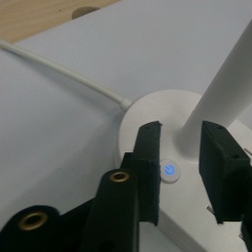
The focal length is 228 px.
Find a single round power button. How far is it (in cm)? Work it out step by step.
Pixel: (170, 171)
Opposite edges: (169, 159), (171, 182)
Size in pixels = sqrt((171 - 169)^2 + (182 - 159)^2) = 23 px
Real size: about 1.5 cm
Distance = focal length * real size / size in pixels = 228 * 1.5 / 23 = 14.9 cm
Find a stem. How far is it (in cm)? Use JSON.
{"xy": [246, 67], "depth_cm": 9.2}
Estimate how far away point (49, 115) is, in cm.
18.0
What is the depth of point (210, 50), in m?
0.274
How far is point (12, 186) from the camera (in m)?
0.147
